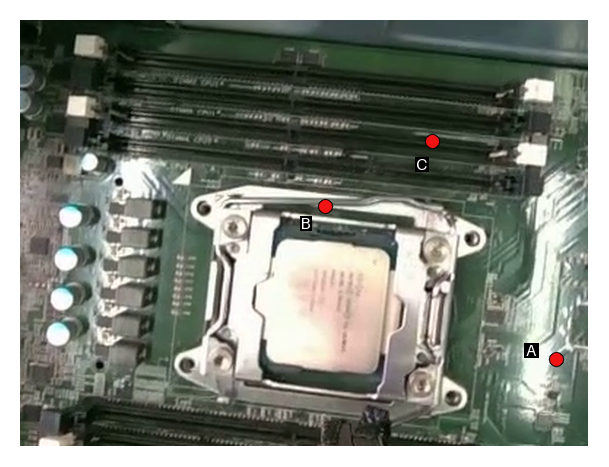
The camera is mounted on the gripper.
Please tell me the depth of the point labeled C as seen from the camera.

Around 0.198 m

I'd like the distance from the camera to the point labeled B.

Around 0.201 m

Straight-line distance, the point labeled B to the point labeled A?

Around 0.097 m

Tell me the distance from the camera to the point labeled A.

Around 0.201 m

